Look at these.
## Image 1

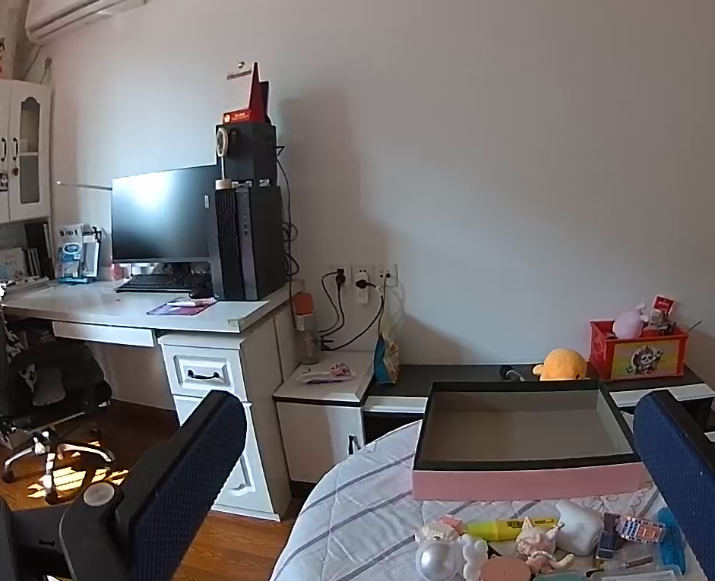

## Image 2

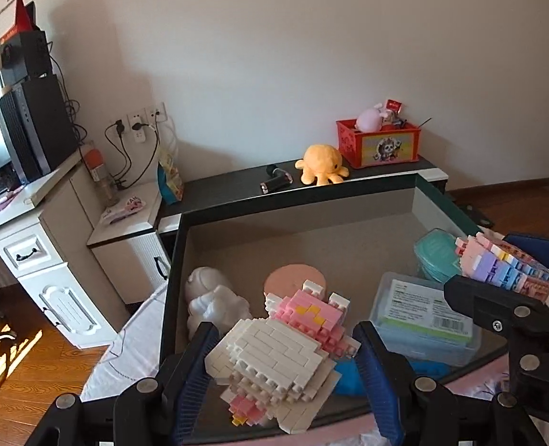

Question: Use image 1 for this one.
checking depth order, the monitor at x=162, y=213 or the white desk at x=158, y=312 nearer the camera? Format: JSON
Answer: {"answer": "white desk"}

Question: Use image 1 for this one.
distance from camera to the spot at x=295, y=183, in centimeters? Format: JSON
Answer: {"answer_cm": 177}

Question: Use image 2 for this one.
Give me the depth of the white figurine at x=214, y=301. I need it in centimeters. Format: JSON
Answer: {"answer_cm": 21}

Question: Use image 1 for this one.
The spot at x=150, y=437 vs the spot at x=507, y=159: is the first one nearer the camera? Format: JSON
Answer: {"answer": false}

